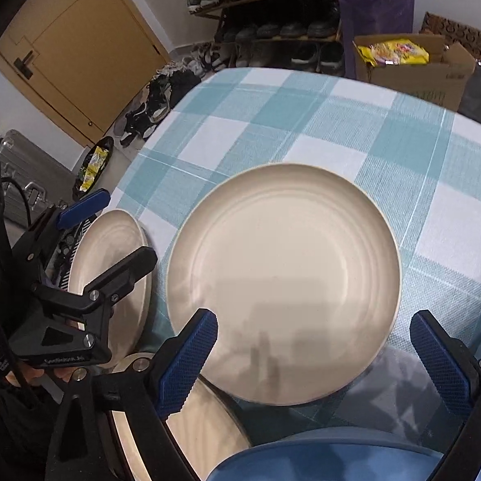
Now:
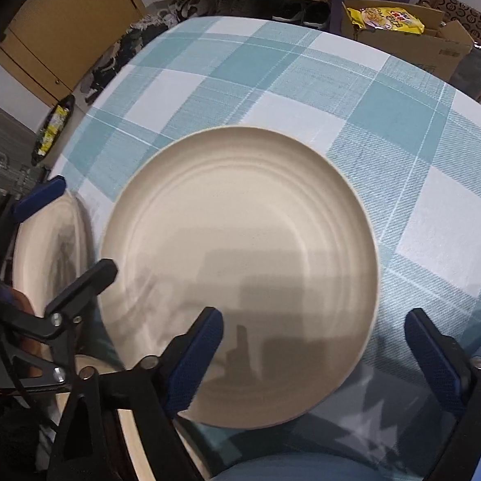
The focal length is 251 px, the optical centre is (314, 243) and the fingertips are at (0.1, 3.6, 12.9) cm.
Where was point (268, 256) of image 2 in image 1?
[313, 263]
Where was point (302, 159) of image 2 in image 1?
[335, 186]
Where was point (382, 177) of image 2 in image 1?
[399, 195]
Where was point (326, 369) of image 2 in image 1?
[355, 355]
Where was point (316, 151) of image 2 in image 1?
[345, 179]
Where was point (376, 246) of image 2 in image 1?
[397, 250]
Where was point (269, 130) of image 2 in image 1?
[306, 164]
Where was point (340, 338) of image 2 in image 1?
[373, 324]
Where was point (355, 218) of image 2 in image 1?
[379, 229]
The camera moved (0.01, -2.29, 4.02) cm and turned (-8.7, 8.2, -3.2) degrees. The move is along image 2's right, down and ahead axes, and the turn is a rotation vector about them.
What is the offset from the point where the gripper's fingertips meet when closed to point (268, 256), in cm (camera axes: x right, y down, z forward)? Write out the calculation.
In image 1: (313, 263)
Lens distortion: small
Corrected for the turn = (313, 263) rotated by (8.7, -8.2, 3.2) degrees = (277, 224)
Parallax in y = 224 - 256 = -32 px
Pixels from centre = 224 - 243 = -19 px
Depth = (focal length × move down - pixels from centre × move ahead) / parallax = (251 × (-2.29) - (-19) × 4.02) / (-32) = (-574.79 - (-76.38)) / (-32) = -498.41 / (-32) = 15.6 cm
Right of the camera = (x - centre x) × depth / focal length = (268 - 314) × 15.6 / 251 = -2.9 cm
Down from the camera = (y - centre y) × depth / focal length = (256 - 243) × 15.6 / 251 = 0.8 cm
Offset = (right, down, depth) - fingertips = (-2.9, 0.8, 15.6) - (0.1, 3.6, 12.9) = (-3.0, -2.8, 2.7) cm
Between the fingers? no
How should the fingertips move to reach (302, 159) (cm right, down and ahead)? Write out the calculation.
In image 1: (335, 186)
Lens distortion: too large to triangulate
Estimated depth ≈ 15.5 cm
Right of the camera ≈ -0.8 cm
Down from the camera ≈ -5.4 cm
Offset = (right, down, depth) - fingertips = (-0.8, -5.4, 15.5) - (0.1, 3.6, 12.9) = (-0.9, -9.0, 2.6) cm
Between the fingers? no
